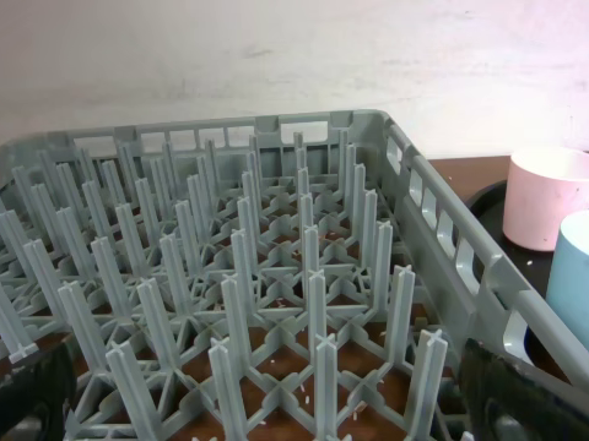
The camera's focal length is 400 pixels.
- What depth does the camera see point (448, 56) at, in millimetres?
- Looks like 555 millimetres.
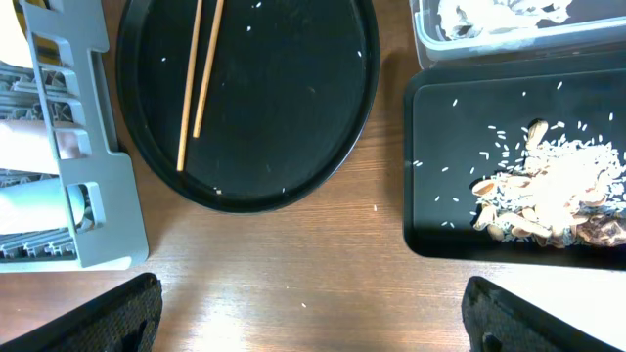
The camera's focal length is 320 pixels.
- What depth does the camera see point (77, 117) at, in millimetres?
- Looks like 421 millimetres.
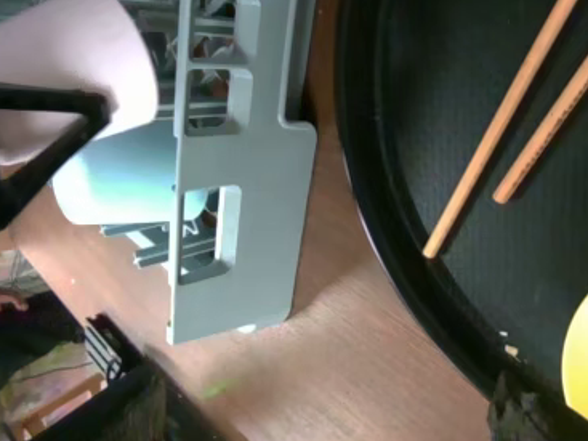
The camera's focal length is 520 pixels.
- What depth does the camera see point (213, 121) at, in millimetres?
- Looks like 312 millimetres.
